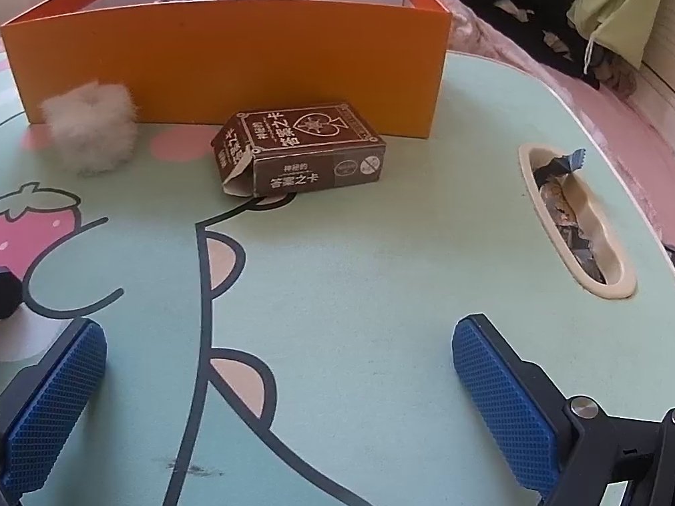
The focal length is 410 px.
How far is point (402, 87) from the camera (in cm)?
18.1
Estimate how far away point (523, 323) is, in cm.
11.5
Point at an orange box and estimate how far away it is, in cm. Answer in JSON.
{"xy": [310, 33], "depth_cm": 16.9}
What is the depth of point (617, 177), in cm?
17.6
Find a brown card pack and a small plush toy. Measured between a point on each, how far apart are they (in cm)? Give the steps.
Brown card pack: at (321, 145), depth ≈ 15.9 cm
Small plush toy: at (91, 121), depth ≈ 16.8 cm
Difference across the image ≈ 10.1 cm
Depth difference = 16.8 - 15.9 = 0.9 cm
Distance = sqrt(difference across the image^2 + depth difference^2) = sqrt(10.1^2 + 0.9^2) = 10.1 cm
